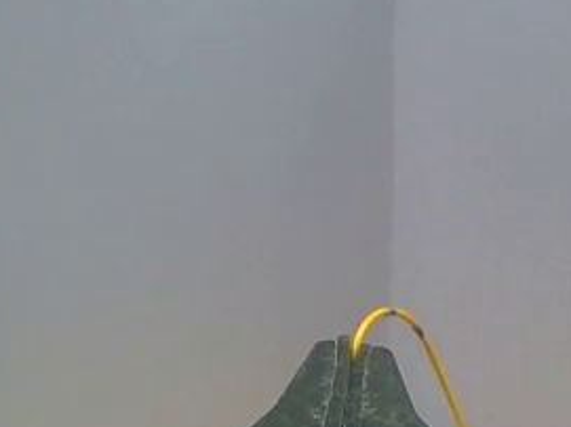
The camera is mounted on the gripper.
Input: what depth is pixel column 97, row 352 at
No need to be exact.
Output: 69 centimeters
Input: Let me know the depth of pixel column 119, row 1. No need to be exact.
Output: 62 centimeters
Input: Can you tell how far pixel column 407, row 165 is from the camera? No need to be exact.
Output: 90 centimeters
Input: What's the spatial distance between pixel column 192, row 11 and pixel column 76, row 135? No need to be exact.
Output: 13 centimeters
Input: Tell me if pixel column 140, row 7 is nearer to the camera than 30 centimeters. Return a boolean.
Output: false
